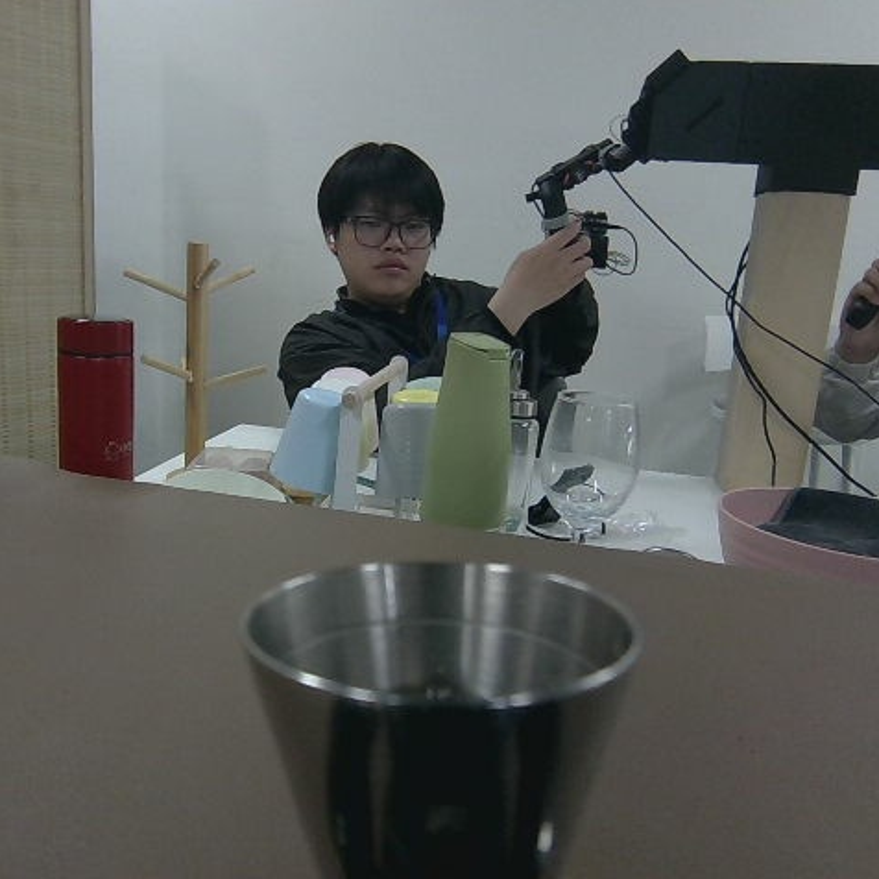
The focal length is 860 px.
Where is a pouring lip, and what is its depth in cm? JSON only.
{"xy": [541, 695], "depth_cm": 17.9}
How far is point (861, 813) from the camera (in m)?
0.329
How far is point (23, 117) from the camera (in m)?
1.621
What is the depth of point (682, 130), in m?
1.081
